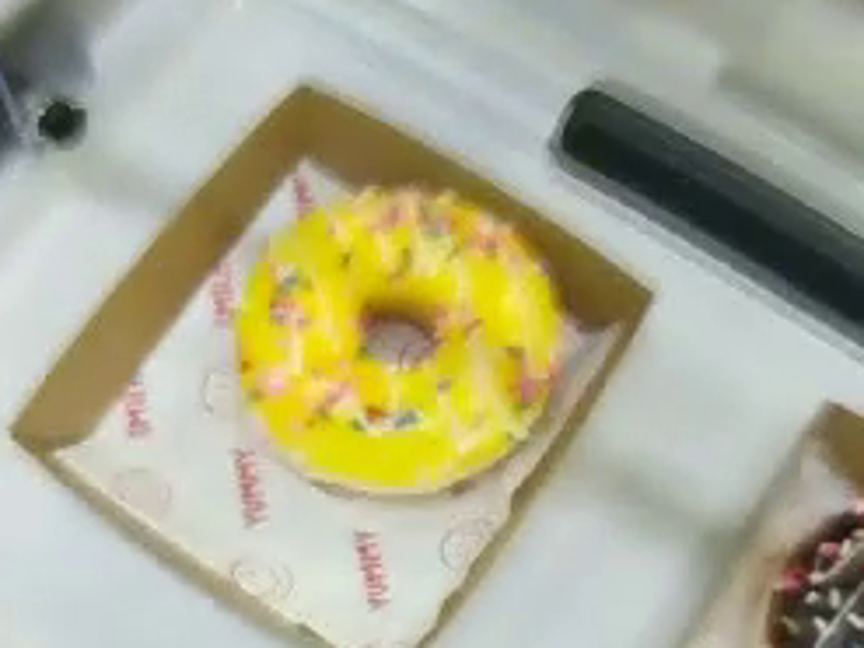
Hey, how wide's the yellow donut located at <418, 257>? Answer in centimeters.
Around 9.0 cm, I'd say.
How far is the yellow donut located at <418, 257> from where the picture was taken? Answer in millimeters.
Approximately 360 mm.
